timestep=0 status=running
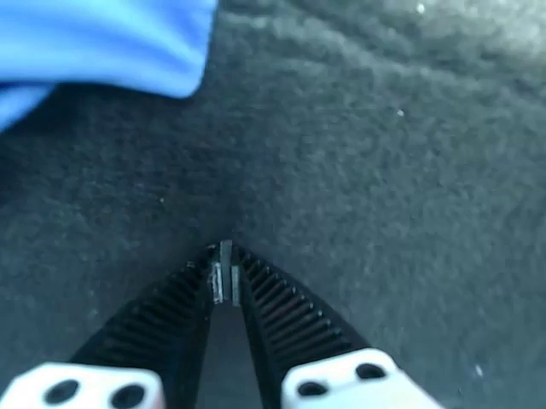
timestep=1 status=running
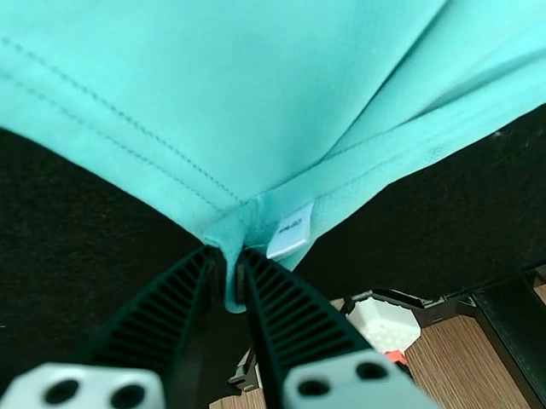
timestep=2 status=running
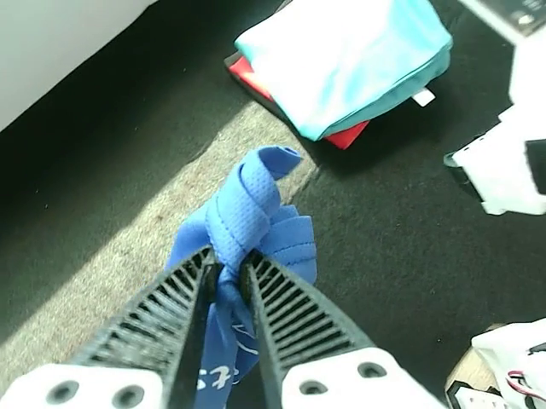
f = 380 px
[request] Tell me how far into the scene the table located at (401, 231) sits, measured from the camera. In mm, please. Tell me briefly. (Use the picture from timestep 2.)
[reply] 391 millimeters, roughly.
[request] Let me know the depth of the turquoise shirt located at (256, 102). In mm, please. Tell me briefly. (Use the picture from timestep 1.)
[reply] Close to 118 millimeters.
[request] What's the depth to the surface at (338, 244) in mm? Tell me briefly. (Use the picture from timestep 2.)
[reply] 399 millimeters from the camera.
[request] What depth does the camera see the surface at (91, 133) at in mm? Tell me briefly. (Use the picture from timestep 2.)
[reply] Somewhere near 476 millimeters.
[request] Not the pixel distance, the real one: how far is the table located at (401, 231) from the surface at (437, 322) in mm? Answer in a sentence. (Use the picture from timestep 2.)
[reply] I get 92 millimeters.
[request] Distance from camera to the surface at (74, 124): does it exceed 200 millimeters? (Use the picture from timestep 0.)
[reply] no
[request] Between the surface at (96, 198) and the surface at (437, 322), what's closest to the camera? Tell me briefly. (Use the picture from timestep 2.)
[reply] Closer: the surface at (437, 322)
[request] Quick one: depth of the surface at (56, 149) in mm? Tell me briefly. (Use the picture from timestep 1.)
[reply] 115 millimeters, roughly.
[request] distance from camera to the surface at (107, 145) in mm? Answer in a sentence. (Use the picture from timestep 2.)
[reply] The surface at (107, 145) sits about 476 millimeters away.
